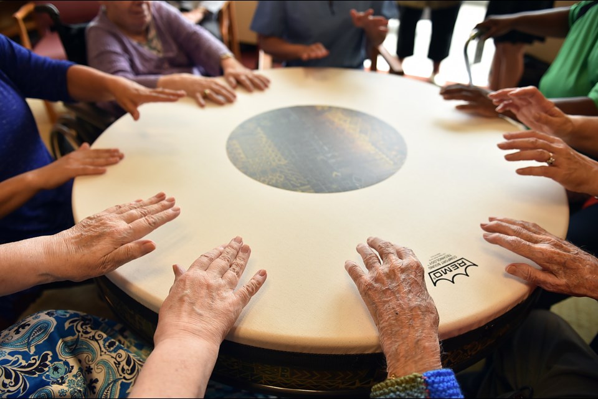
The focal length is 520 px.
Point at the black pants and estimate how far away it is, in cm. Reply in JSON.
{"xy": [437, 31], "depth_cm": 237.1}
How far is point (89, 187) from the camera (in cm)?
108.2
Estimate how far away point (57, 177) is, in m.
1.113
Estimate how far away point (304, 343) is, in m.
0.842
